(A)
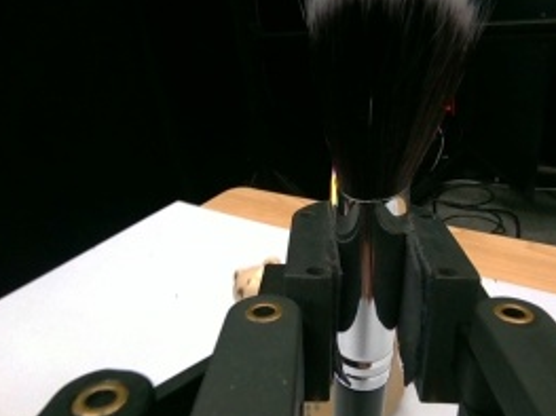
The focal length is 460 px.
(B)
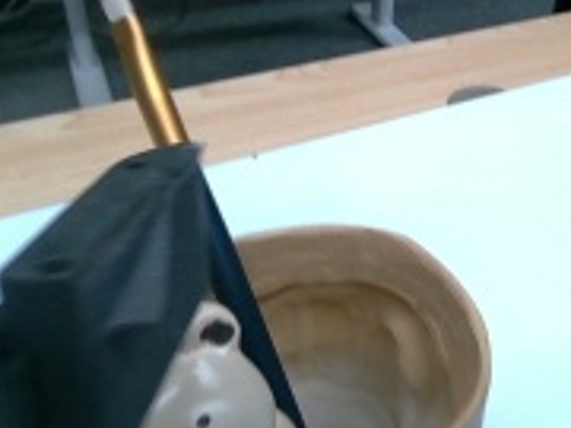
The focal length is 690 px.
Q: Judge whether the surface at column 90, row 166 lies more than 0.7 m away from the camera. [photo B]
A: nope
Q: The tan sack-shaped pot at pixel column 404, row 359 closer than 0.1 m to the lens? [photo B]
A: nope
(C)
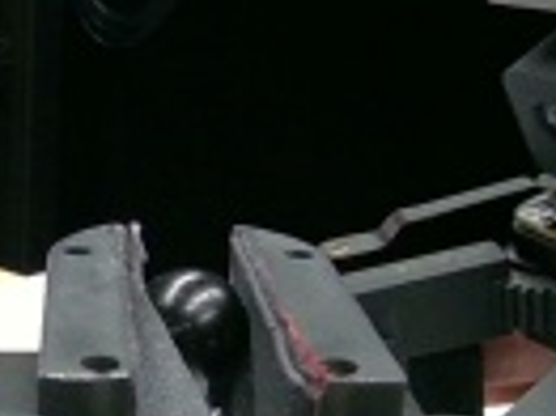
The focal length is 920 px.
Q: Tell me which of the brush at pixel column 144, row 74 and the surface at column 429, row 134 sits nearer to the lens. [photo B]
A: the brush at pixel column 144, row 74
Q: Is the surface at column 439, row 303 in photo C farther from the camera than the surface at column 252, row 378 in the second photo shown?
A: yep
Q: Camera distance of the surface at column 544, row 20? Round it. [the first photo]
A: 0.87 m
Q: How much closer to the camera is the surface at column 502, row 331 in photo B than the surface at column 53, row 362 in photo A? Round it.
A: 0.12 m
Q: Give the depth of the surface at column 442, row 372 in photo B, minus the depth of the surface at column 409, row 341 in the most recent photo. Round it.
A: -0.06 m
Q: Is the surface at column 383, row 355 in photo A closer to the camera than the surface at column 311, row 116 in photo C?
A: yep
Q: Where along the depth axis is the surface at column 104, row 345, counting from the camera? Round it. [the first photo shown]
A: 0.37 m
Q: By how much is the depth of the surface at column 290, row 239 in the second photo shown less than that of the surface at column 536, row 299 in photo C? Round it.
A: 0.05 m
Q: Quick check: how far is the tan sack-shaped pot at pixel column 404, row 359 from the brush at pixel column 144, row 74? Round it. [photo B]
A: 0.09 m
